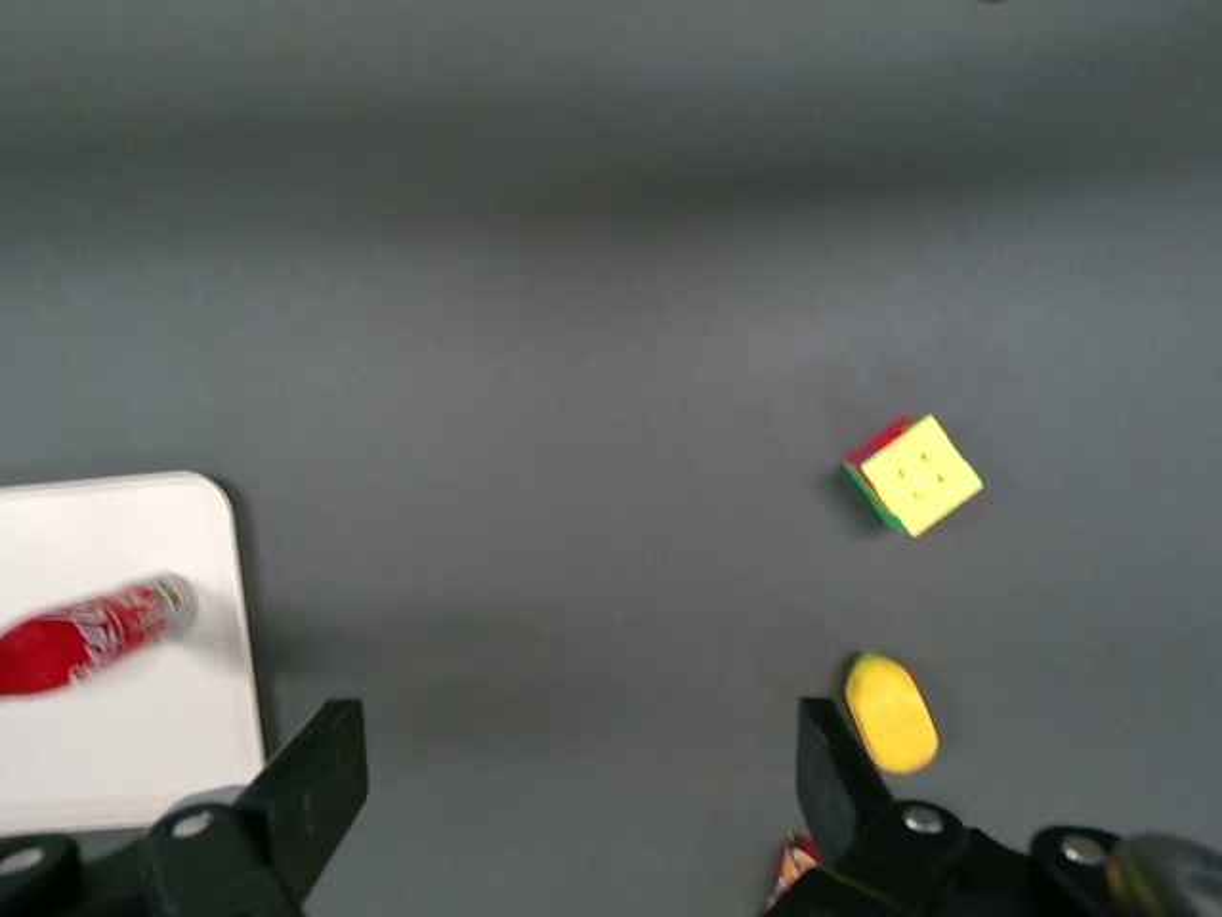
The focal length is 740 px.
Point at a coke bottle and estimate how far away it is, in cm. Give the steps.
Position in the image: (86, 637)
Endpoints: (83, 599), (106, 668)
Size in pixels = sqrt((106 - 83)^2 + (668 - 599)^2) = 73 px
Physical size ≈ 4.8 cm
Distance = focal length * physical size / size in pixels = 740 * 4.8 / 73 = 48.7 cm
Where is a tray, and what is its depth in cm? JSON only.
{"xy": [115, 545], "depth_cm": 56.0}
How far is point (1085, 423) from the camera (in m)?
0.52
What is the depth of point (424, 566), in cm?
54.9
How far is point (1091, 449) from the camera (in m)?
0.52
